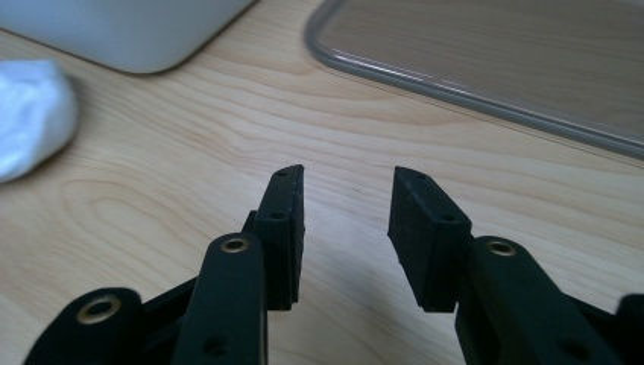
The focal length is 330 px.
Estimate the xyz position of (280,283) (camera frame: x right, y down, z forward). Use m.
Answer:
(-0.010, 0.024, 0.077)

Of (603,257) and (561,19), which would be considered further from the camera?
(561,19)

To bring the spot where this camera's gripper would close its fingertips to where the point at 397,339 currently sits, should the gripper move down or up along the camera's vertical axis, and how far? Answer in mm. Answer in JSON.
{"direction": "down", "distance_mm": 49}

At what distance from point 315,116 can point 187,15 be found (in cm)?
9.6

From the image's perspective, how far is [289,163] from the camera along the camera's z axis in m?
0.160

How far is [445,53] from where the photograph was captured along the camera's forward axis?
0.644ft

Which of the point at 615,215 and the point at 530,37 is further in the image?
the point at 530,37

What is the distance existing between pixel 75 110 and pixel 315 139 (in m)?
0.132

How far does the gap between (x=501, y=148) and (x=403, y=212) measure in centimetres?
9.6

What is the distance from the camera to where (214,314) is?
2.05 inches

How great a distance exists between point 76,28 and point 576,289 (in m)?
0.268

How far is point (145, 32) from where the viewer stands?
17.7cm

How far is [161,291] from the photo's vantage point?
0.130 meters

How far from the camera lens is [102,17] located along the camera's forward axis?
16.7 centimetres

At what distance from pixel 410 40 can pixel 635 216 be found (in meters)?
0.144

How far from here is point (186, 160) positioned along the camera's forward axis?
16.5 centimetres

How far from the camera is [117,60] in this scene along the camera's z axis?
190 millimetres

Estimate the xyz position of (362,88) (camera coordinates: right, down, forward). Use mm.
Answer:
(23, -52, 185)

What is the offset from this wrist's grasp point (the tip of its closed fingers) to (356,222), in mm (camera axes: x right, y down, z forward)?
(6, 11, 29)

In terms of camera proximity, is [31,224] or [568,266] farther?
[31,224]

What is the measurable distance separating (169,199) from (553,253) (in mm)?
165

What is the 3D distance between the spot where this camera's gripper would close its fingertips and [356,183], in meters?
0.041

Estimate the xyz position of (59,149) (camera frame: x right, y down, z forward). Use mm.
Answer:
(-138, -17, 173)

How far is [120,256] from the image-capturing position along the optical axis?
0.139m

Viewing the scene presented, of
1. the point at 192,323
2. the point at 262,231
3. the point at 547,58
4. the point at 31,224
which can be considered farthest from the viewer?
the point at 547,58

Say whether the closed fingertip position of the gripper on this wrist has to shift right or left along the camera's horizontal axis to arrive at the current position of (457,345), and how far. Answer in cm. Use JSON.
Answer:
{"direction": "right", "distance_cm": 3.8}

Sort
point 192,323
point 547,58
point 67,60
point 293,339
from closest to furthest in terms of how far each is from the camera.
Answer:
point 192,323
point 293,339
point 547,58
point 67,60
